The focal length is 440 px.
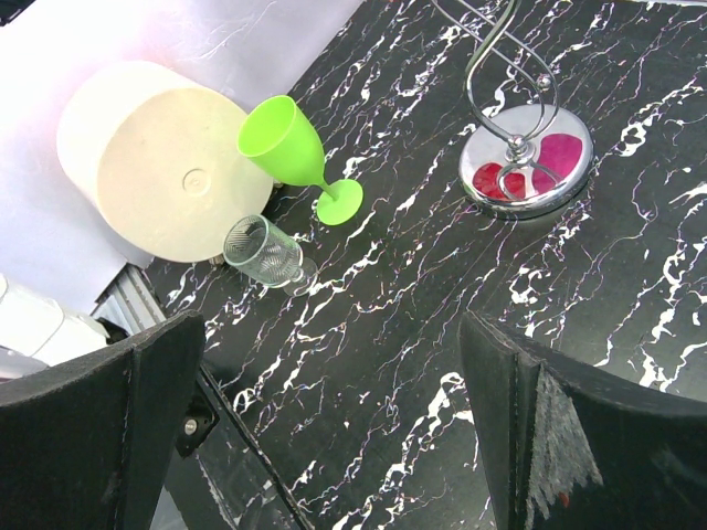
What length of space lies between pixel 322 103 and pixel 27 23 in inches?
16.21

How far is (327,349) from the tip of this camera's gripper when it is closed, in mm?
381

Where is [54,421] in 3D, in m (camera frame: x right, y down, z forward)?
(-0.049, 0.025, 0.071)

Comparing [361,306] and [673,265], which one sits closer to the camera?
[673,265]

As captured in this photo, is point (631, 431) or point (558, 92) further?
point (558, 92)

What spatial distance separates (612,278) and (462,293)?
142 mm

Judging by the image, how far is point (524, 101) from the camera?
0.535 m

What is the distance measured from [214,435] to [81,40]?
1.882ft

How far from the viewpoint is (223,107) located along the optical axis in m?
0.547

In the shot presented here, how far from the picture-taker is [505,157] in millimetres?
484

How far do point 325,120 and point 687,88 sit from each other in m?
0.476

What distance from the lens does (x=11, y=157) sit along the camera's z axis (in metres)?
0.620

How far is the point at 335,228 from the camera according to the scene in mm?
598

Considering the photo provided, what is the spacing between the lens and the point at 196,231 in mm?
598

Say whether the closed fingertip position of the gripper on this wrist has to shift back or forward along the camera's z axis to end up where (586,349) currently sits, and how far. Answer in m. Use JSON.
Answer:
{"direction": "forward", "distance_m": 0.238}

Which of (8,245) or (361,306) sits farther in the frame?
(8,245)

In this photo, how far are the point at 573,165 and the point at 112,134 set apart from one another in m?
0.497

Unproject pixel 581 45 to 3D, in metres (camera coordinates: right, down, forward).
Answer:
(0.280, -0.275, 0.528)

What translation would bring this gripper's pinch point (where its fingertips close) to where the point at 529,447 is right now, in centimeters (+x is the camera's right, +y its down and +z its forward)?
(4.6, 2.2, -5.5)

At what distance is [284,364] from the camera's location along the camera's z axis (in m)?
0.543

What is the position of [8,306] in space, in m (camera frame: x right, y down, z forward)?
(-0.328, 0.035, 0.408)

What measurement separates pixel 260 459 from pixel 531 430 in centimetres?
47.6

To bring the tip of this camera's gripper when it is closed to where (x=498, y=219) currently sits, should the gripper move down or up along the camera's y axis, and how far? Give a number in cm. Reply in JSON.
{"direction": "up", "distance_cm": 7.2}

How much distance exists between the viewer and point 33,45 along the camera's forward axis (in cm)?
57.6

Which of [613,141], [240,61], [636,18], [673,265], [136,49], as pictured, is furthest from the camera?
[240,61]

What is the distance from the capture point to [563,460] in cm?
8.0

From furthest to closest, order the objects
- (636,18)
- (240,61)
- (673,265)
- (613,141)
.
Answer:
1. (240,61)
2. (636,18)
3. (613,141)
4. (673,265)
